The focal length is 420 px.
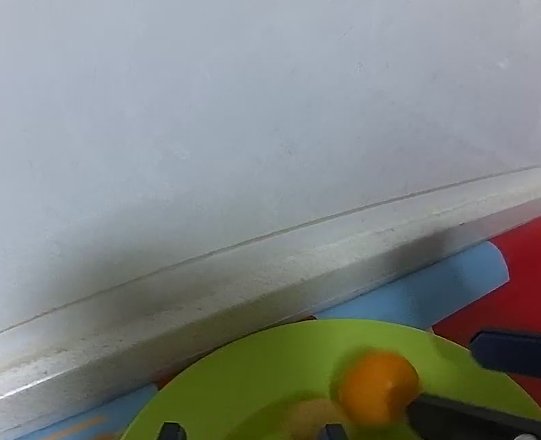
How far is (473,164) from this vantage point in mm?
246

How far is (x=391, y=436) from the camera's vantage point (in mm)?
162

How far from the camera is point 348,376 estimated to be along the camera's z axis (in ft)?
0.562

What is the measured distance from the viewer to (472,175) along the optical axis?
0.254 metres

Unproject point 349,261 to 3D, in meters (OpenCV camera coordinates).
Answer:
(0.039, 0.020, 0.205)

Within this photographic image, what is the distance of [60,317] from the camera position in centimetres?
14.6

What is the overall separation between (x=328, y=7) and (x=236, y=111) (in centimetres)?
5.2

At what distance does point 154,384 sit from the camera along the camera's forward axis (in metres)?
0.168

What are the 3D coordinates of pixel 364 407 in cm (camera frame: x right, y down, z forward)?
(4.0, 7.6, 15.8)

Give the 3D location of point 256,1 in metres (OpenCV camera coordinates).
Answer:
(-0.004, -0.073, 0.124)

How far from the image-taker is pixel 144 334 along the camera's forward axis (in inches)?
6.30

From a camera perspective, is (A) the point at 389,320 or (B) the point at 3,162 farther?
(A) the point at 389,320

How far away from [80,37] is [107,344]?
0.380 ft

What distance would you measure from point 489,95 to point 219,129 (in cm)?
16.7

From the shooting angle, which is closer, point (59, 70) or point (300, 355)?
point (59, 70)

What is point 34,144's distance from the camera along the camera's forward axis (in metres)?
0.111

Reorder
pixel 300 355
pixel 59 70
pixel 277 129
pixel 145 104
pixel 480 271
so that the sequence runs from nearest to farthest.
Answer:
pixel 59 70
pixel 145 104
pixel 277 129
pixel 300 355
pixel 480 271

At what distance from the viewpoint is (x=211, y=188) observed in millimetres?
157

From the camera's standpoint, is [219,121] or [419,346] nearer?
[219,121]

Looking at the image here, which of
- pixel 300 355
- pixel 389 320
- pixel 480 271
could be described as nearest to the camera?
pixel 300 355

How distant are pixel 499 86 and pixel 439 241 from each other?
10.4cm

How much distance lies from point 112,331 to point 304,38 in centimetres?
13.5

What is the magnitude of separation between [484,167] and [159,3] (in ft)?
0.748
